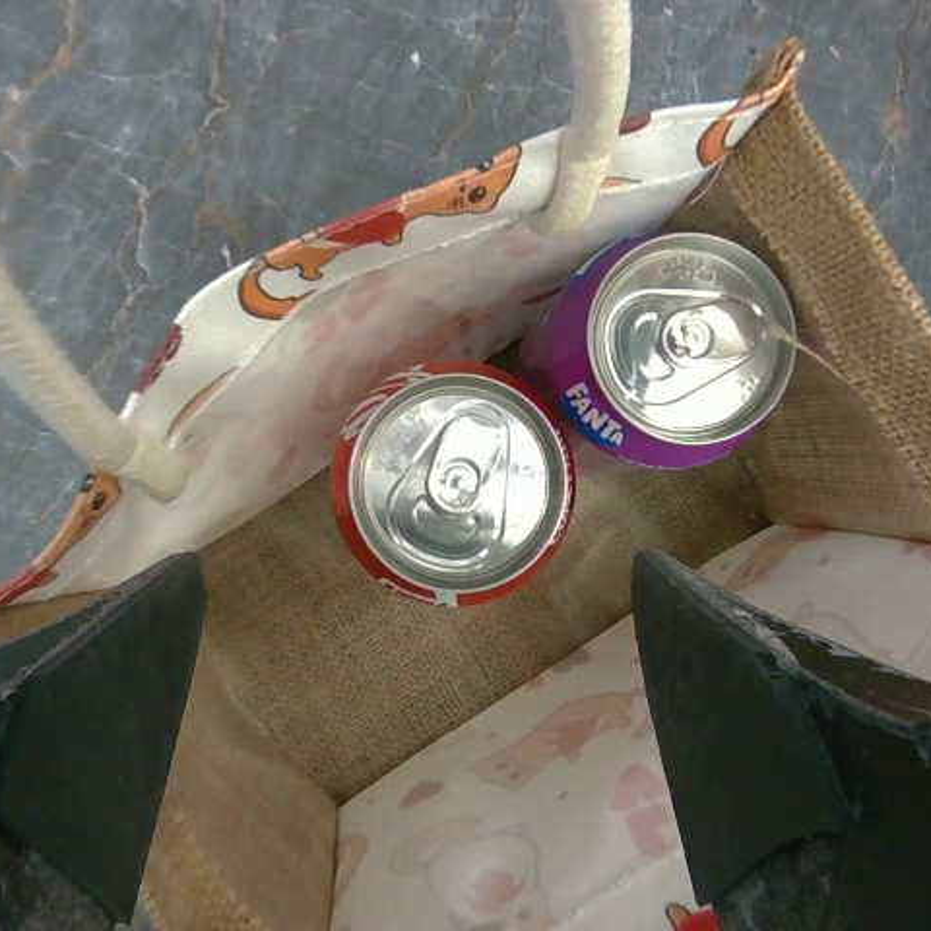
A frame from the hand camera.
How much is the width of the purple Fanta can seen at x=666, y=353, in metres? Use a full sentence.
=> The purple Fanta can seen at x=666, y=353 has a width of 0.062 m.
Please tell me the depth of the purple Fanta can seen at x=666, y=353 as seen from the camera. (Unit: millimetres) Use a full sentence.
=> The range from the camera to the purple Fanta can seen at x=666, y=353 is 192 mm.
